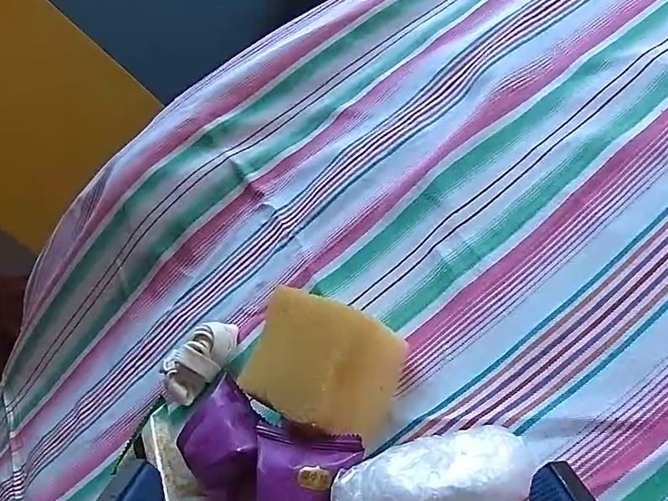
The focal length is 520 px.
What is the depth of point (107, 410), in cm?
35.0
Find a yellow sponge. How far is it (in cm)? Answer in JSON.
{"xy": [323, 364], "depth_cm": 21.1}
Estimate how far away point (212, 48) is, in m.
0.75
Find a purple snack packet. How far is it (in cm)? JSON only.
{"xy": [216, 443], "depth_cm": 23.3}
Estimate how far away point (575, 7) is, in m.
0.27
